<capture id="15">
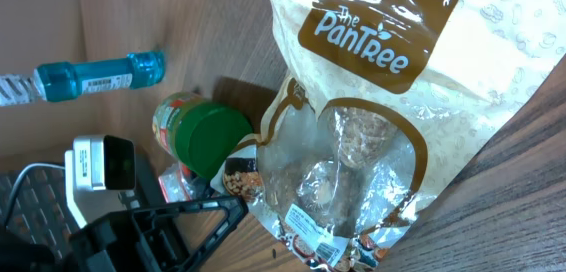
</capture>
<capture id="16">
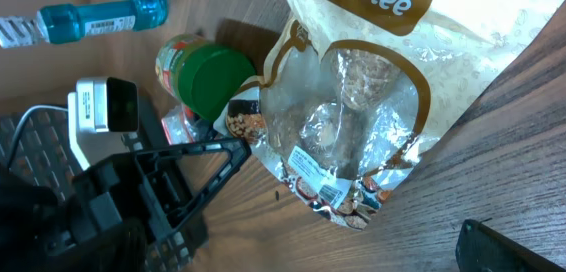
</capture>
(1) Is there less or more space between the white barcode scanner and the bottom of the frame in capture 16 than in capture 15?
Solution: More.
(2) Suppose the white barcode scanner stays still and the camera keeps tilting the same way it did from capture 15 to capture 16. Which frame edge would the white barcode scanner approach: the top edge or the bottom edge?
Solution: The top edge.
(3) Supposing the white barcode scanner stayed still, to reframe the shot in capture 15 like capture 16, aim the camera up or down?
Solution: Down.
